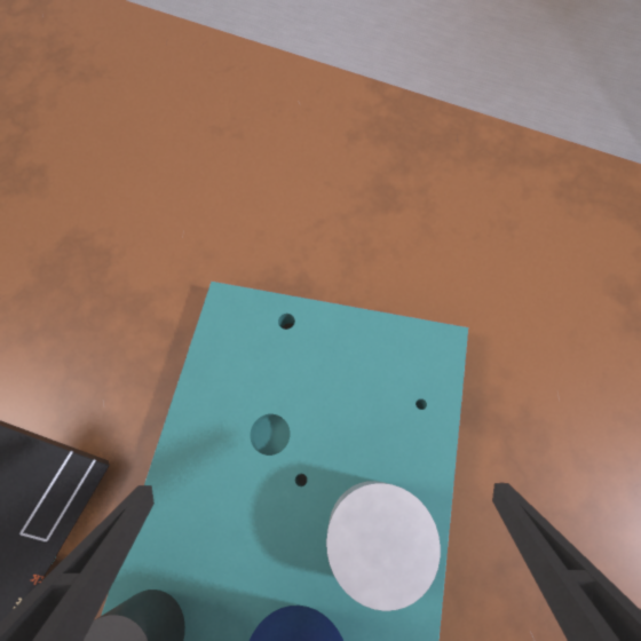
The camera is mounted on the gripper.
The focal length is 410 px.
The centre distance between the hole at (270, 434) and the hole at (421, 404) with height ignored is 75 mm.
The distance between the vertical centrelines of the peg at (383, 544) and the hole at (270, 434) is 64 mm.
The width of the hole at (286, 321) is 9 mm.
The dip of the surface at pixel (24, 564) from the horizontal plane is 36°.
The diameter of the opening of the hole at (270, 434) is 19 mm.
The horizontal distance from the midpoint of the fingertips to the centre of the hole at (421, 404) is 57 mm.
